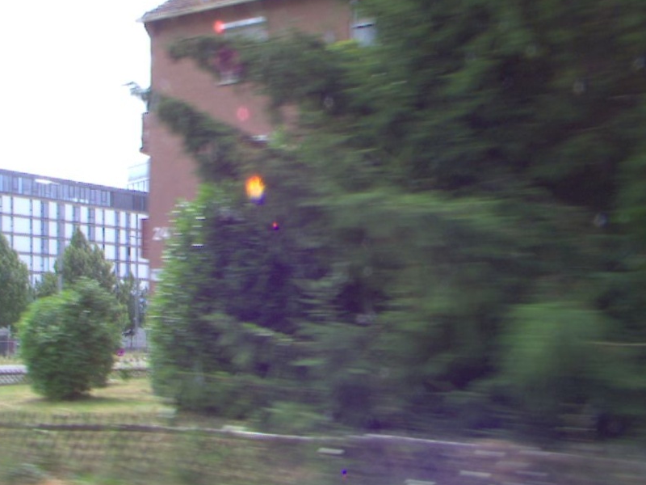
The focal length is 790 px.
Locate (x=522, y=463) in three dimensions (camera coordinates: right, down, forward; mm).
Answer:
(1356, 1433, 5272)

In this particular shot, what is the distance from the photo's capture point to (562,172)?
839 cm

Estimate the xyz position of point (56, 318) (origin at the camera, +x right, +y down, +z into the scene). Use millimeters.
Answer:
(-5705, 1571, 16744)

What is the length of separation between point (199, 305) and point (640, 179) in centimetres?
744

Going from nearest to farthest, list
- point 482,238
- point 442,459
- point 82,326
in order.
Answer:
1. point 442,459
2. point 482,238
3. point 82,326

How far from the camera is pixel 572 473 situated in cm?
511

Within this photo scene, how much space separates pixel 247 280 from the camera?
1269cm

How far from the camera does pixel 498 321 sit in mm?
6579

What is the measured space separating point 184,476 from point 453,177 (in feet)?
13.2

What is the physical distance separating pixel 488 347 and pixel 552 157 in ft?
7.54

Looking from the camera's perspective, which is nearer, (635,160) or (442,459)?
(442,459)

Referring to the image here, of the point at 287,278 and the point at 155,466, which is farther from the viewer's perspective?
the point at 287,278

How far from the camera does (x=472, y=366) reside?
22.2 ft

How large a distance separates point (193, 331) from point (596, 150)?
7.06 m

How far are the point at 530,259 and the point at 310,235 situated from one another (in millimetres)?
2577

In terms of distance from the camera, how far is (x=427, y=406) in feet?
25.5

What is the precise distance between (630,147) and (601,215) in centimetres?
72

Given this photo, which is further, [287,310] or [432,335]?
[287,310]

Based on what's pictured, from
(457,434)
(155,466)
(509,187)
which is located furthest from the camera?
(509,187)

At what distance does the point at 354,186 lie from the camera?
801 cm

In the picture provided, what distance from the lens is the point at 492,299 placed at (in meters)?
6.01

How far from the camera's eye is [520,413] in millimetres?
6760

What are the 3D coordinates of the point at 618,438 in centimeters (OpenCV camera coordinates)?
(275, 175, 730)
